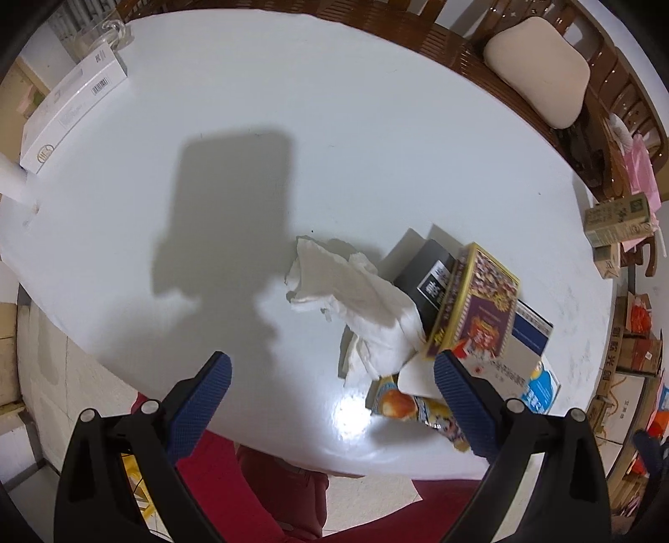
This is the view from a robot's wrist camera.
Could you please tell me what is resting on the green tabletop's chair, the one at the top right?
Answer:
A beige cushion, but the tabletop is white.
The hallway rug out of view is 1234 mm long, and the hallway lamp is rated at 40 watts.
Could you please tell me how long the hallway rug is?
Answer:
1234 mm
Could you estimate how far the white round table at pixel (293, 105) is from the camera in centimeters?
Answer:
19.1 cm
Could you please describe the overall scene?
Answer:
A white table with a rounded edge holds a small cluster of boxes and packets beside a crumpled white tissue, with a long white box at the far left. Brown wooden seating stands behind the table, and more boxes and packages are stacked at the right. Two dark gripper fingers with blue pads reach in from the bottom, and a large shadow falls across the tabletop.
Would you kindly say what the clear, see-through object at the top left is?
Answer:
A glass mug or jug
